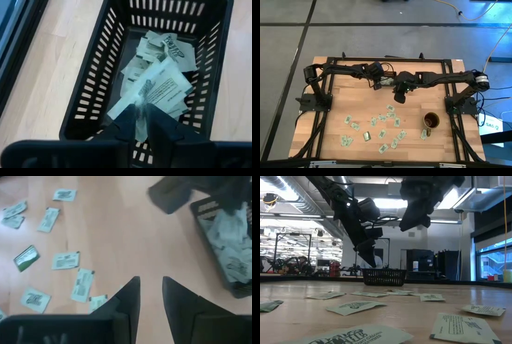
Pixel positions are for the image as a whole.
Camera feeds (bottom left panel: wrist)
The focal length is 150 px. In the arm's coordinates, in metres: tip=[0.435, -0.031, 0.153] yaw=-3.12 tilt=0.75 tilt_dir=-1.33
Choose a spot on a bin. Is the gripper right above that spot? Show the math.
Bin: at (240, 255)
Spot straight below the gripper: (162, 305)
Error right in the image ≈ 0.131 m
Error up in the image ≈ 0.071 m
Image right, in the arm's axes = (cos(yaw), sin(yaw)) = (cos(-3.12), sin(-3.12)) = (-1.000, -0.022)
Image up, in the arm's axes = (-sin(yaw), cos(yaw)) = (0.022, -1.000)
Move = error right * image right + error up * image up = 0.131 * (-1.000, -0.022) + 0.071 * (0.022, -1.000) = (-0.129, -0.074) m
Target = tip + move = (0.435, -0.031) + (-0.129, -0.074) = (0.306, -0.105) m
Distance to move = sqrt((-0.129)^2 + (-0.074)^2) = 0.149 m
Lined up (within 0.02 m)? 0.149 >= 0.02, so no
